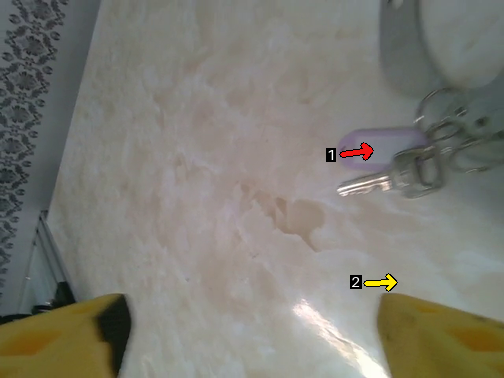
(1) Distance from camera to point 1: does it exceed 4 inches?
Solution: Yes
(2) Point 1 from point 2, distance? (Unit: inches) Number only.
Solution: 2.8
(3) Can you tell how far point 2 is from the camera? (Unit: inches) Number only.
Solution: 6.1
